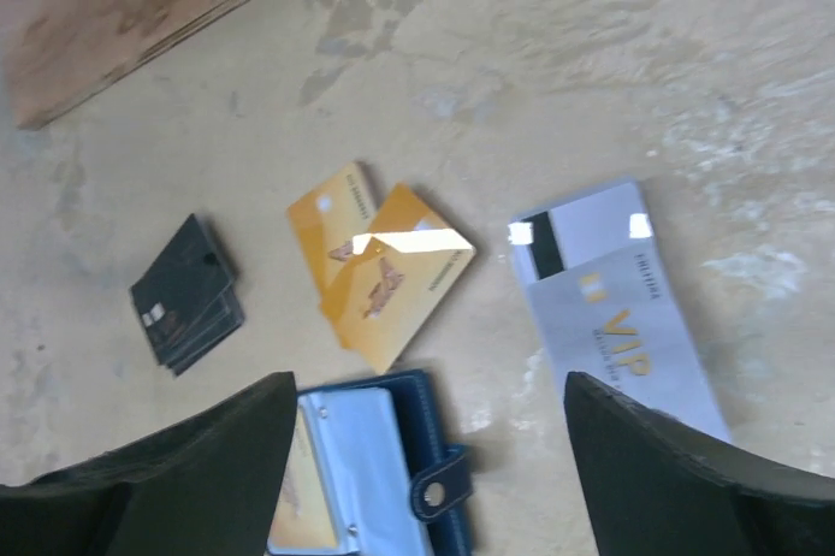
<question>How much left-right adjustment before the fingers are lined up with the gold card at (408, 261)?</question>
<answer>Left: 0.012 m.</answer>
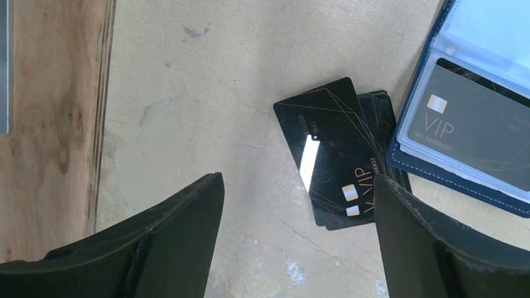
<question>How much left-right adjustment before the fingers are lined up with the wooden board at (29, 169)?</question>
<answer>Left: 0.200 m.</answer>
